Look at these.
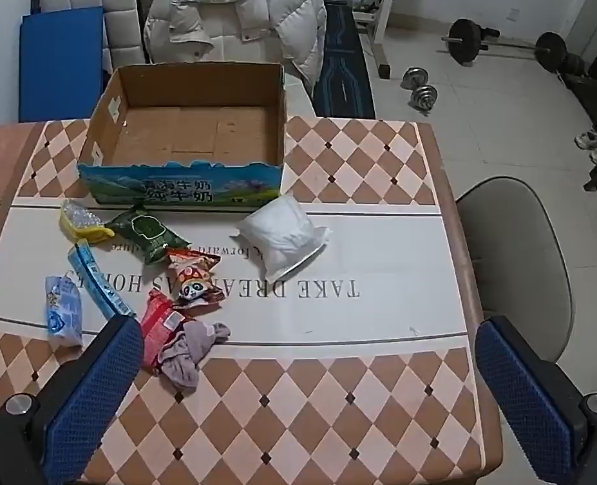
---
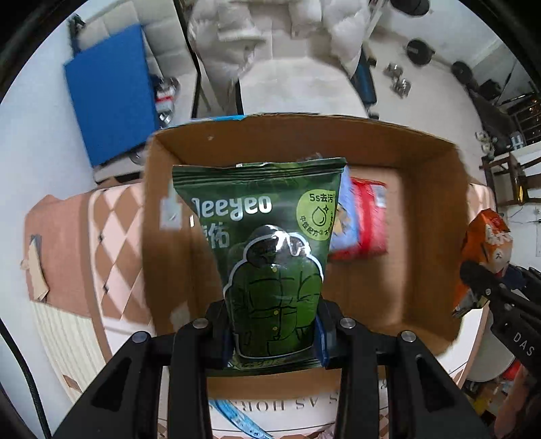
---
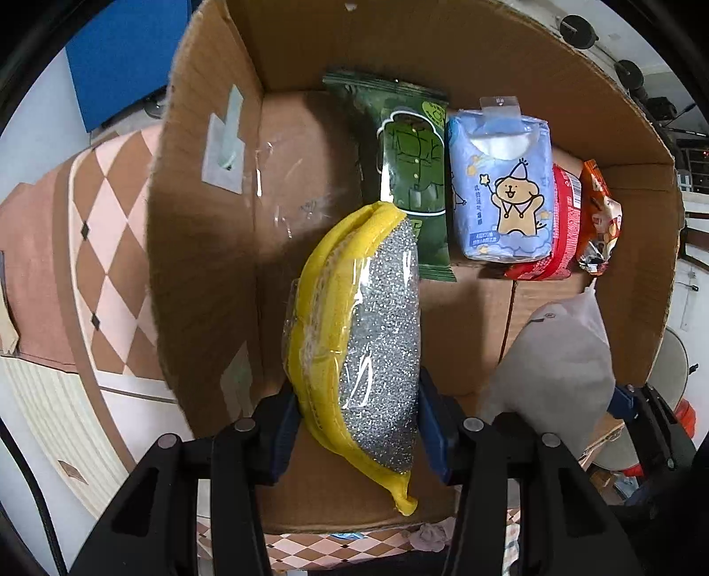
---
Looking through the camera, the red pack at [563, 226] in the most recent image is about 14.6 centimeters away.
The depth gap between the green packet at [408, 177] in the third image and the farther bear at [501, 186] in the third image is 2.0 centimeters.
